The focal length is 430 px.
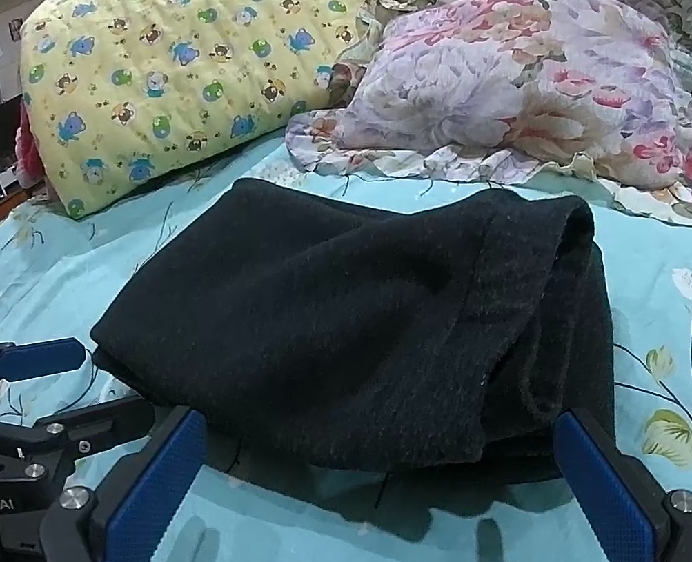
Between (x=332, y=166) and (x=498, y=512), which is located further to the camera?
(x=332, y=166)

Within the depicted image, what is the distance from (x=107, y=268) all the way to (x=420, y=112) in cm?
35.0

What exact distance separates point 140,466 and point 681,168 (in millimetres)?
395

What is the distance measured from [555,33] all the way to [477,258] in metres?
0.321

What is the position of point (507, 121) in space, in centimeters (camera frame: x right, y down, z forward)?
(14.1, -14.3, 33.8)

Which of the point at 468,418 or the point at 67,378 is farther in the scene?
the point at 67,378

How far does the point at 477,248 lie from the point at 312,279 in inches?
2.82

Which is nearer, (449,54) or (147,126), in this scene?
(449,54)

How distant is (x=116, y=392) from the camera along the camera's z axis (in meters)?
0.231

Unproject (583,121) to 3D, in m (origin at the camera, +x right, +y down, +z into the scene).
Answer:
(0.196, -0.136, 0.298)

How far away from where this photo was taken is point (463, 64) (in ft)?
1.209

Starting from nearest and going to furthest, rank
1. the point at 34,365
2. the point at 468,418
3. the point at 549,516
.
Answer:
the point at 468,418, the point at 549,516, the point at 34,365

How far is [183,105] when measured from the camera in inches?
17.54

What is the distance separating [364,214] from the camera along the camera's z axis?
0.230 metres

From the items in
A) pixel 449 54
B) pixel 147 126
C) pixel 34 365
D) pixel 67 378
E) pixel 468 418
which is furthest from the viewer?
pixel 147 126

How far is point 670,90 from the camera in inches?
10.46

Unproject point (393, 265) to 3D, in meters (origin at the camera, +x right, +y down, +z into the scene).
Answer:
(0.019, -0.006, 0.166)

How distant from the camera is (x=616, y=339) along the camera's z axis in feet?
0.599

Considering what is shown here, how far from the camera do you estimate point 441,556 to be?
0.428 feet

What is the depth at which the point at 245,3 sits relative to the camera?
461 millimetres

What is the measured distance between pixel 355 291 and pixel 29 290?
15.43 inches

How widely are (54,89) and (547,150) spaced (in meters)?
0.529

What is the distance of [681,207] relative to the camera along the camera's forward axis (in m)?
0.245
